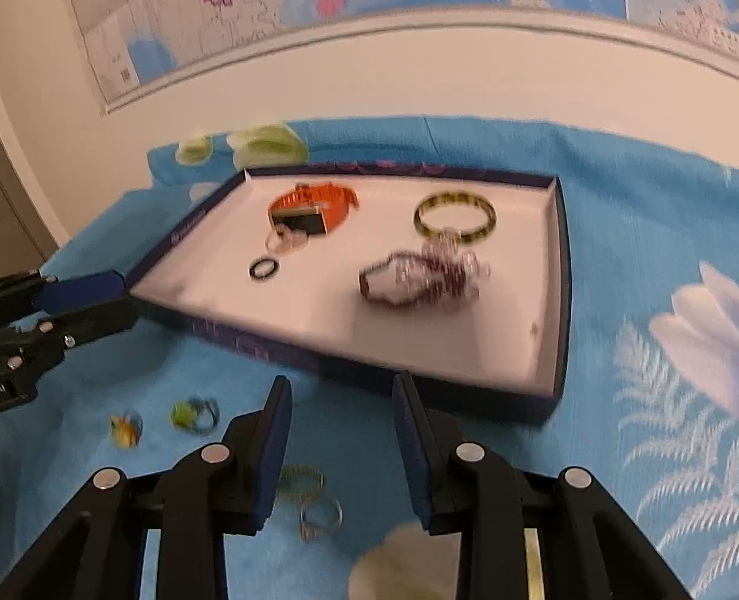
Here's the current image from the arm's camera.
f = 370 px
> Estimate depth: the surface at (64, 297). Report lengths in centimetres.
approximately 15.3 centimetres
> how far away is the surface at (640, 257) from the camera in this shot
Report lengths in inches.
approximately 8.0 inches
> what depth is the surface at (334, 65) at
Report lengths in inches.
approximately 12.7 inches
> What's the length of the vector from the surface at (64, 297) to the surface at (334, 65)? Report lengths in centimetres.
approximately 32.6 centimetres
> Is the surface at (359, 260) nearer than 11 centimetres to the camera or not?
no
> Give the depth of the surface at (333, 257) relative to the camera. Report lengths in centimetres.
approximately 25.6 centimetres
